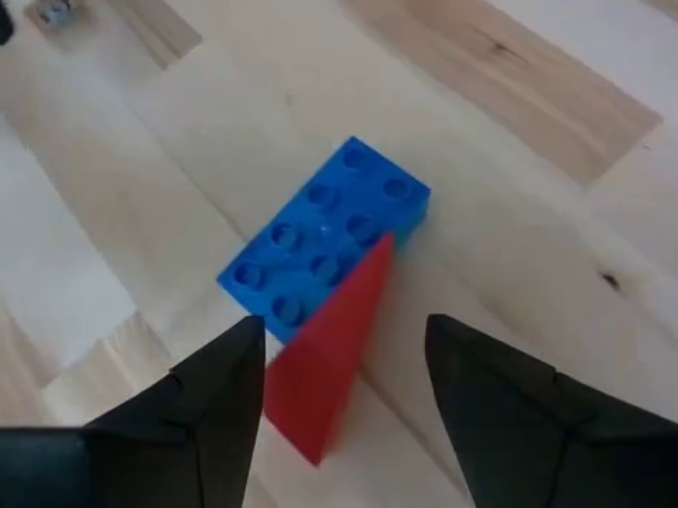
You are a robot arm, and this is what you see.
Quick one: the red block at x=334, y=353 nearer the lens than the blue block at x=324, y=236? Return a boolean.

True

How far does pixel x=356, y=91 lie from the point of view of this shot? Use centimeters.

Roughly 17.9 centimeters from the viewpoint.

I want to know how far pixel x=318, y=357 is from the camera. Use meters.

Its depth is about 0.120 meters.

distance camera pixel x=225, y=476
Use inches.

The depth is 2.8 inches.

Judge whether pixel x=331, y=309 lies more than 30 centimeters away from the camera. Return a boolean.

False

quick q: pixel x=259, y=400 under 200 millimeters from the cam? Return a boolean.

True

